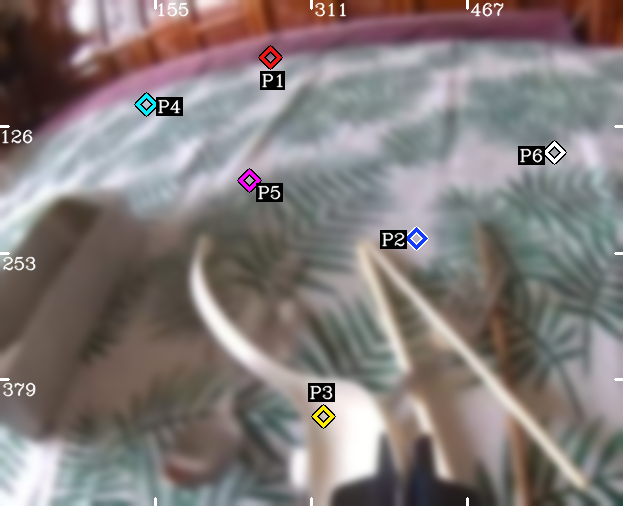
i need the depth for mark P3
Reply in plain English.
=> The image puts mark P3 at a depth of 151 millimeters.
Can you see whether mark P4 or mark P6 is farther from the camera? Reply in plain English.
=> When mark P4 and mark P6 are compared by camera distance, the farther is mark P4.
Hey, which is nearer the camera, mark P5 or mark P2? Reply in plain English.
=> Mark P5 and mark P2 differ in depth, and the closer of them is mark P2.
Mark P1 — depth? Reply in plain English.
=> In camera coordinates, mark P1 has a depth of 1034 millimeters.
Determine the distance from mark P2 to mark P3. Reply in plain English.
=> The direct distance between mark P2 and mark P3 works out to 158 millimeters.
